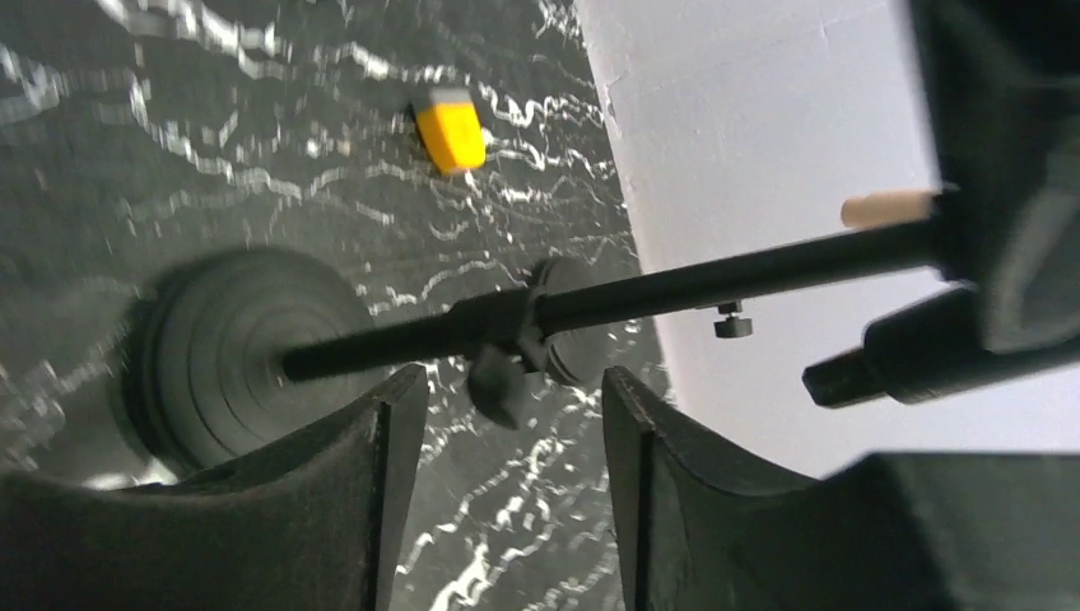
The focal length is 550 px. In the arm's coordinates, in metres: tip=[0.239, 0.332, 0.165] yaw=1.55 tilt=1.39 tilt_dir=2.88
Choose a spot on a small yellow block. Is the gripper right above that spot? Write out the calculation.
Small yellow block: pixel (447, 121)
Going straight down, the gripper lands at: (499, 379)
Error right in the image ≈ 0.082 m, ignoring height (the point only appears left of the landing spot because of the viewpoint)
Error up in the image ≈ 0.212 m
Image right, in the arm's axes = (cos(yaw), sin(yaw)) = (cos(1.55), sin(1.55)) = (0.021, 1.000)
Image up, in the arm's axes = (-sin(yaw), cos(yaw)) = (-1.000, 0.021)
Move = error right × image right + error up × image up = 0.082 × (0.021, 1.000) + 0.212 × (-1.000, 0.021) = (-0.210, 0.086) m
Goal = tip + move = (0.239, 0.332) + (-0.210, 0.086) = (0.029, 0.418) m
Distance to move = √((-0.210)² + 0.086²) = 0.227 m
Lined up (within 0.02 m)? 0.227 ≥ 0.02, so no
